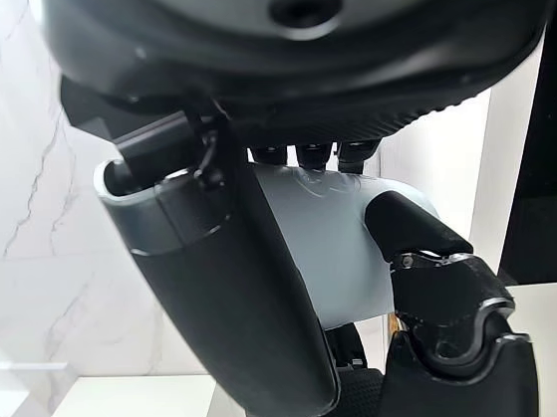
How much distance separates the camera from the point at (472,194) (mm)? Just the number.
304
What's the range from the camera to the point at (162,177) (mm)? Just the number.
62
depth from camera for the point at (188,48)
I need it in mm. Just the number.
47
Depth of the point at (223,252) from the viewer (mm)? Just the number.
64
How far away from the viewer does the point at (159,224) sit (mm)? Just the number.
60
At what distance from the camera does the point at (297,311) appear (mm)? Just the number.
77
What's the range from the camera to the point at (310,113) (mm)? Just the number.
62
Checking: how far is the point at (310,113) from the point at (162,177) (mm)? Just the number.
33
